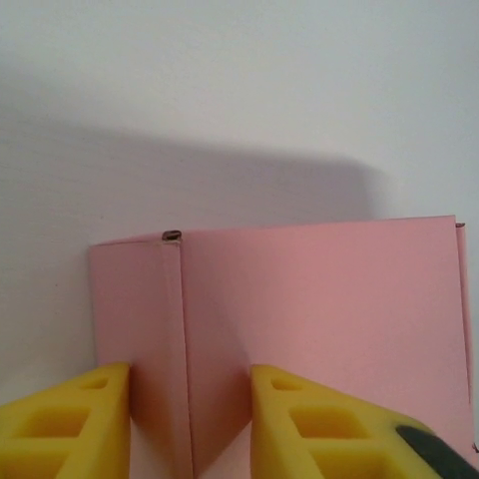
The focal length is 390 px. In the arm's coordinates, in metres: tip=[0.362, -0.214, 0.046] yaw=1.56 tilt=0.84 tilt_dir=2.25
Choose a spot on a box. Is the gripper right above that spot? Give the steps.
Box: pixel (322, 300)
Where the gripper would land: (197, 384)
Gap right in the image ≈ 0.036 m
Gap up in the image ≈ 0.018 m
Image right, in the arm's axes = (cos(yaw), sin(yaw)) = (cos(1.56), sin(1.56)) = (0.011, 1.000)
Image up, in the arm's axes = (-sin(yaw), cos(yaw)) = (-1.000, 0.011)
Move = gap right × image right + gap up × image up = 0.036 × (0.011, 1.000) + 0.018 × (-1.000, 0.011) = (-0.018, 0.036) m
New position = tip + move = (0.362, -0.214) + (-0.018, 0.036) = (0.344, -0.178) m
Distance to move = √((-0.018)² + 0.036²) = 0.040 m
Lined up (within 0.02 m)? 0.040 ≥ 0.02, so no
